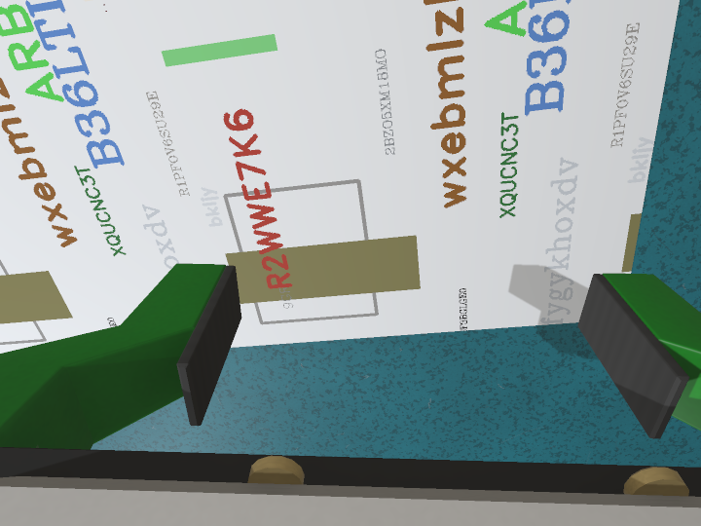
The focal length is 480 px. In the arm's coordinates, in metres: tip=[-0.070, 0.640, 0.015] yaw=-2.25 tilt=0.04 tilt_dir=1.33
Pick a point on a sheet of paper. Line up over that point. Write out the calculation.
Sheet of paper: at (323, 159)
Spot straight below the gripper: (397, 151)
Gap right in the image ≈ -0.026 m
Gap up in the image ≈ -0.004 m
Image right, in the arm's axes = (cos(yaw), sin(yaw)) = (cos(-2.25), sin(-2.25)) = (-0.628, -0.778)
Image up, in the arm's axes = (-sin(yaw), cos(yaw)) = (0.778, -0.628)
Move = gap right · image right + gap up · image up = -0.026 · (-0.628, -0.778) + (-0.004) · (0.778, -0.628) = (0.013, 0.023) m
Goal = tip + move = (-0.070, 0.640) + (0.013, 0.023) = (-0.057, 0.663) m
Length of the move = √(0.013² + 0.023²) = 0.026 m
Lined up before moving (within 0.02 m)? 0.026 ≥ 0.02, so no
